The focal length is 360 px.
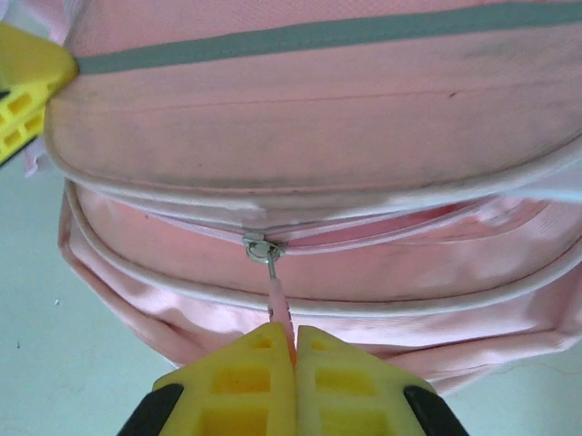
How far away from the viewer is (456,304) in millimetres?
136

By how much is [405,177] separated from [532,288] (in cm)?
7.8

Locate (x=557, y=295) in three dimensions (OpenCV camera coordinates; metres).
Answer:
(0.112, 0.032, 0.147)

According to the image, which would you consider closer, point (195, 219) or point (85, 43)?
point (195, 219)

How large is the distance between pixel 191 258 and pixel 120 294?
2.34 inches

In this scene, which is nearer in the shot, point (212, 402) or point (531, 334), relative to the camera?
point (212, 402)

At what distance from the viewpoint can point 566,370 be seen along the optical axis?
0.662ft

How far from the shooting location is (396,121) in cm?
10.3

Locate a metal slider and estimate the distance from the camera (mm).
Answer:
(260,248), 122 mm

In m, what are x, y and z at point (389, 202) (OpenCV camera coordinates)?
(0.028, -0.004, 0.099)

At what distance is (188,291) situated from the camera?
147mm

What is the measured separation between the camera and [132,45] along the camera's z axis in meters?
0.150

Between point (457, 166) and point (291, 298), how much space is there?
8.1cm

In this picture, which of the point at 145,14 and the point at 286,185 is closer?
the point at 286,185

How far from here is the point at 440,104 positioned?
0.329 feet

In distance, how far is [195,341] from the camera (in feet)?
0.587

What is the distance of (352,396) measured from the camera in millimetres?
61
